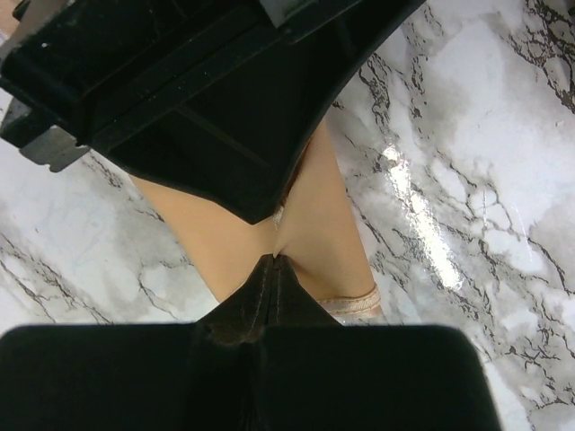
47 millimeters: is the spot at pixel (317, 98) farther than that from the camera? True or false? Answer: true
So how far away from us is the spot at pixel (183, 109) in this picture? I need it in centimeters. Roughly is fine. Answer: 8
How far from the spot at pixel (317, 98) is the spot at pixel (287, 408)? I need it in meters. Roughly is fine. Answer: 0.08
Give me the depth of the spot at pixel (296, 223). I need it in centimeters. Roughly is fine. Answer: 14
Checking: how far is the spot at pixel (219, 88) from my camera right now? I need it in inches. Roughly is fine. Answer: 3
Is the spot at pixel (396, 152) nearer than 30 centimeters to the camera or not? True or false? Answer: true
